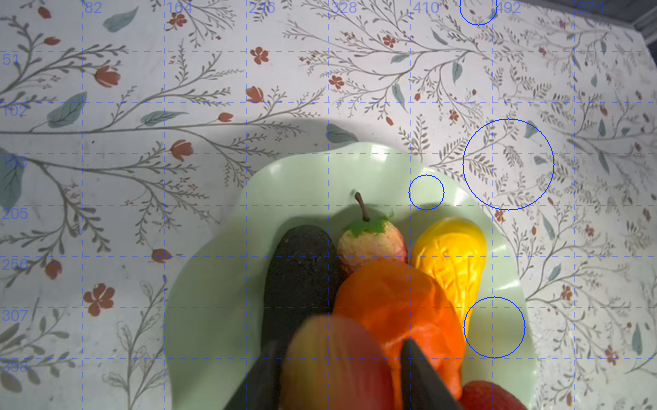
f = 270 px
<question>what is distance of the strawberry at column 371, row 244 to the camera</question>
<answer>17.9 cm</answer>
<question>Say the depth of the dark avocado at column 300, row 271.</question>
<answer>16.9 cm</answer>
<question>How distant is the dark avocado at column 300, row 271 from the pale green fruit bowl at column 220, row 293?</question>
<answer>4.6 cm</answer>
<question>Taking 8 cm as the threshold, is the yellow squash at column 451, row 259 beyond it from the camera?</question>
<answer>Yes</answer>
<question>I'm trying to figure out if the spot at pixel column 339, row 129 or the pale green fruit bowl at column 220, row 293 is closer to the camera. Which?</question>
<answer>The pale green fruit bowl at column 220, row 293</answer>
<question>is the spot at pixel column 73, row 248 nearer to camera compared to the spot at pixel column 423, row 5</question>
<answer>Yes</answer>
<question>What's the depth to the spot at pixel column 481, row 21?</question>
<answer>35.7 cm</answer>
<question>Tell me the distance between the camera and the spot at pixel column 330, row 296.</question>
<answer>16.9 cm</answer>
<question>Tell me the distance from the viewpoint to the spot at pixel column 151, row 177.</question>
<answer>20.2 cm</answer>
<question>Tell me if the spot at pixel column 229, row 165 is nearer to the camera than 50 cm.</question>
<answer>Yes</answer>
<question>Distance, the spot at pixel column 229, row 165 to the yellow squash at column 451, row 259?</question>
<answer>17.5 cm</answer>
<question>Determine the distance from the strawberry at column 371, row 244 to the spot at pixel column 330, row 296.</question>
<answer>4.0 cm</answer>
